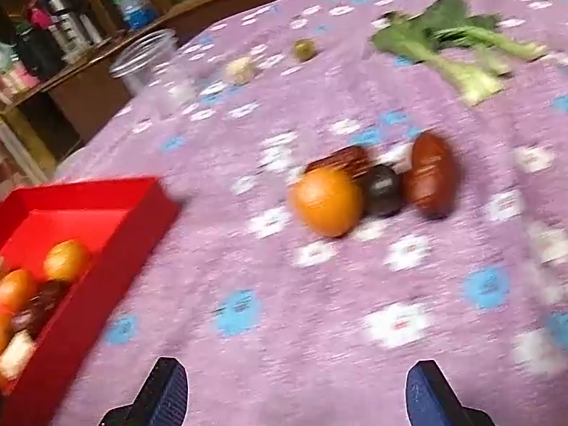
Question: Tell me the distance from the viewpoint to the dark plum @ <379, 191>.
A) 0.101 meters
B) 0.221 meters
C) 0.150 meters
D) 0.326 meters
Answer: B

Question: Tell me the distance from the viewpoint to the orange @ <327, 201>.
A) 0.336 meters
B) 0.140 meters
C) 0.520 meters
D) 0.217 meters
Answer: D

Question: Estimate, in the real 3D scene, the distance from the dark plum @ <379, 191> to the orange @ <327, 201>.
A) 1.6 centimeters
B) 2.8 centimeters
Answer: B

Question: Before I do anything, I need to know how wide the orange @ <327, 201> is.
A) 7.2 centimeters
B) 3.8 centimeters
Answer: B

